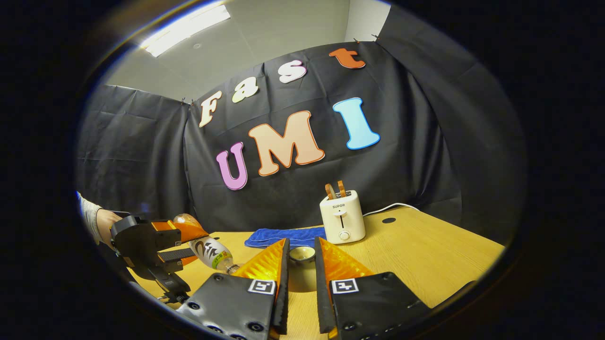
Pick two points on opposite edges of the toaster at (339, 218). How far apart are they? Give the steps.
True size ≈ 12.1 cm
Opposite edges: (323, 222), (362, 213)
Apparent size = √((362 - 323)² + (222 - 213)²) = 40 px
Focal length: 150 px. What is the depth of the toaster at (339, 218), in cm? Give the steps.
Distance from the camera = focal length × true size / apparent size = 150 × 12.1 / 40 = 45.4 cm
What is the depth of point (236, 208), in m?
0.858
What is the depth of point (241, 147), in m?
0.882
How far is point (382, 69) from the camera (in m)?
0.627
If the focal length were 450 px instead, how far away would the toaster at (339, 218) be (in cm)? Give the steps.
Distance from the camera = focal length × true size / apparent size = 450 × 12.1 / 40 = 136.1 cm
